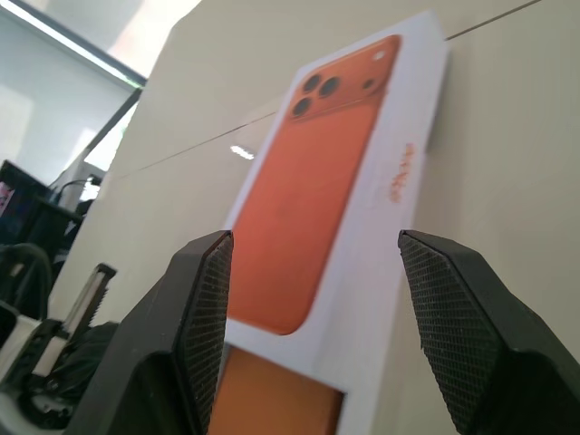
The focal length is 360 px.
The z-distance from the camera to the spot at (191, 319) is 63 mm.
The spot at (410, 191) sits 162 mm from the camera.
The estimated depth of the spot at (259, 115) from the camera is 340 mm.
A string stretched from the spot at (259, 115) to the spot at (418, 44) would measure 185 mm.
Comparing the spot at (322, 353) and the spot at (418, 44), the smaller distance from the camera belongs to the spot at (322, 353).
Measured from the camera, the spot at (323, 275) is 143 mm away.
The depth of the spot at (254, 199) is 213 mm.
